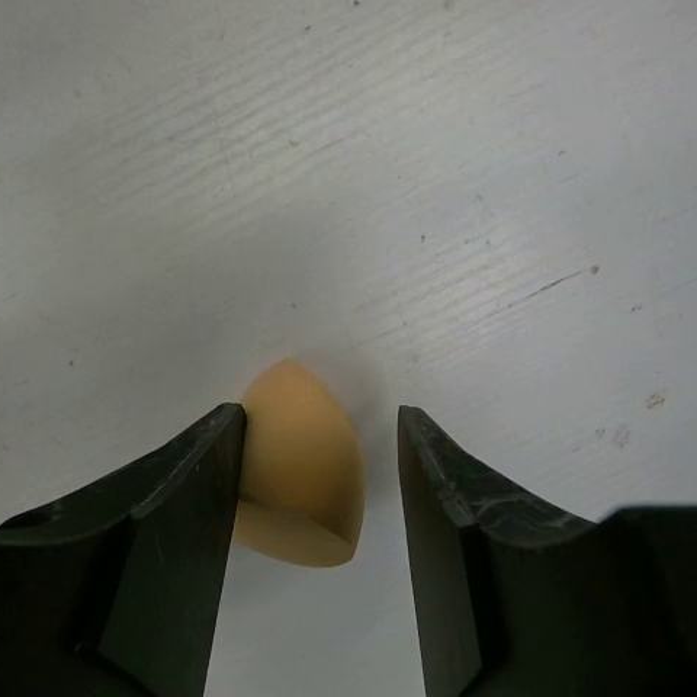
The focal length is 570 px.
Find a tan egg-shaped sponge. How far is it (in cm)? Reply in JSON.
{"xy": [301, 465], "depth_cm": 15.1}
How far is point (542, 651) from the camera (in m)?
0.051
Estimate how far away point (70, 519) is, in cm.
7.5
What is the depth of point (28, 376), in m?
0.162
